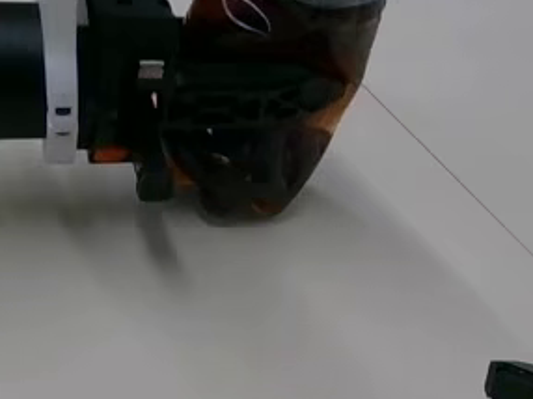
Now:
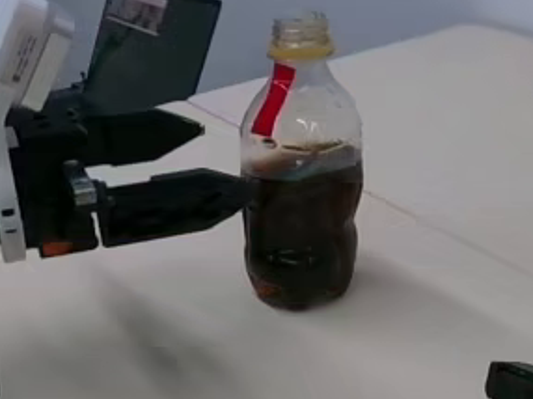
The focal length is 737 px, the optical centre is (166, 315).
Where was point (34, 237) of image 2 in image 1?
moved
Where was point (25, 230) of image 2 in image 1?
moved
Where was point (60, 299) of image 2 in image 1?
out of view
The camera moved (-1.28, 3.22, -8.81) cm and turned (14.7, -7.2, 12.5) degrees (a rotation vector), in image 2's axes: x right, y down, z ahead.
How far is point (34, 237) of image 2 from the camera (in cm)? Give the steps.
Same point in image 1: it moved, so can't triangulate
Depth ≈ 33.9 cm
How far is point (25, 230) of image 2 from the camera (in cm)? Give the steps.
Same point in image 1: it moved, so can't triangulate
Depth ≈ 33.5 cm
